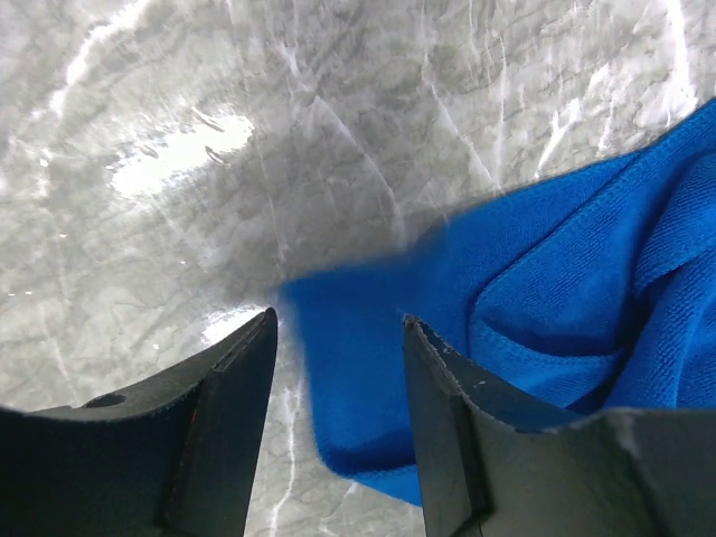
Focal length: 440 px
the spot at pixel x=29, y=262 to the spot at pixel x=203, y=94 dist (cm): 8.5
lens-to-spot at pixel x=123, y=154 distance (cm): 14.6
the spot at pixel x=203, y=94 camera depth (cm): 14.3
